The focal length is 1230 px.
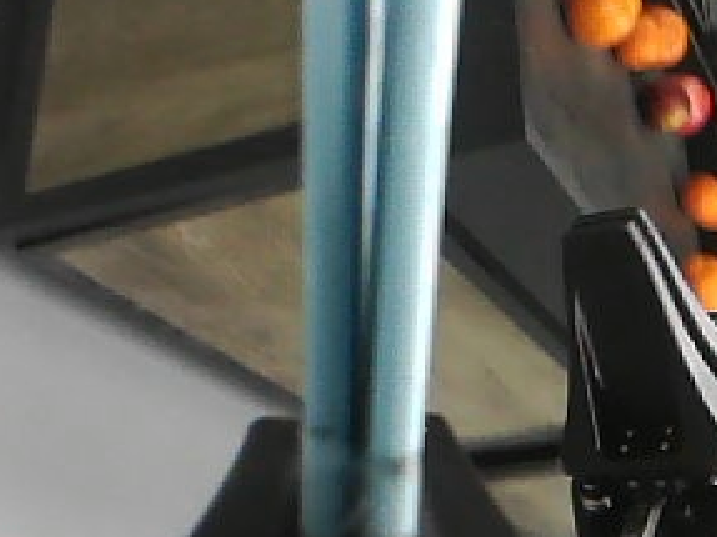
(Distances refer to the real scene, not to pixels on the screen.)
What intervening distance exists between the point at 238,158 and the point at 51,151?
264 millimetres

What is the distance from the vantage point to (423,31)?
8.7 centimetres

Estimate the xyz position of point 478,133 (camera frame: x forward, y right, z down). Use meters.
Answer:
(1.061, 0.103, -0.116)

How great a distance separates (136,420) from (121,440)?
0.147 feet

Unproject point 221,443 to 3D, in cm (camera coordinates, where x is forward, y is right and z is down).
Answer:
(188.4, -20.7, 26.4)

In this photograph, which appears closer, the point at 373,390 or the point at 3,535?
the point at 373,390

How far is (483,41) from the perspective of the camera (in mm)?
1091

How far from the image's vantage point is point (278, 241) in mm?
1283

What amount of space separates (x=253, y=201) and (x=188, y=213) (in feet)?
0.235

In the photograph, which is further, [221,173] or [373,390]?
[221,173]

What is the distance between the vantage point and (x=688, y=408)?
1.184ft

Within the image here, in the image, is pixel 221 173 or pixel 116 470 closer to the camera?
pixel 221 173

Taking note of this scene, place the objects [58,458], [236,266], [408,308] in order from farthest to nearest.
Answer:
[58,458], [236,266], [408,308]

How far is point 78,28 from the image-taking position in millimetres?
1429

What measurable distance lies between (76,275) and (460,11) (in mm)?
643

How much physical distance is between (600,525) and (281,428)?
0.914 ft

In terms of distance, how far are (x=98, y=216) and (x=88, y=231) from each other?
0.064ft

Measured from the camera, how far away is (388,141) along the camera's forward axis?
9.0 cm

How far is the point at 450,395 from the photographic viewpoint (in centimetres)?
168.6

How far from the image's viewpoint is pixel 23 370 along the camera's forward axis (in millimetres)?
1526

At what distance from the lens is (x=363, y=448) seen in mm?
100

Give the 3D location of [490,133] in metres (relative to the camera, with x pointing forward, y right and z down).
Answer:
(1.056, 0.114, -0.116)

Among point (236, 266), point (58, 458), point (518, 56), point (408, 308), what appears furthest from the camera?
point (58, 458)
